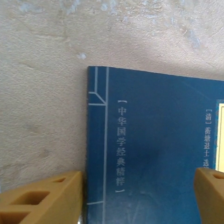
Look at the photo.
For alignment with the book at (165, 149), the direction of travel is right.
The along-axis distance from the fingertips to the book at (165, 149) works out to 0.013 m.
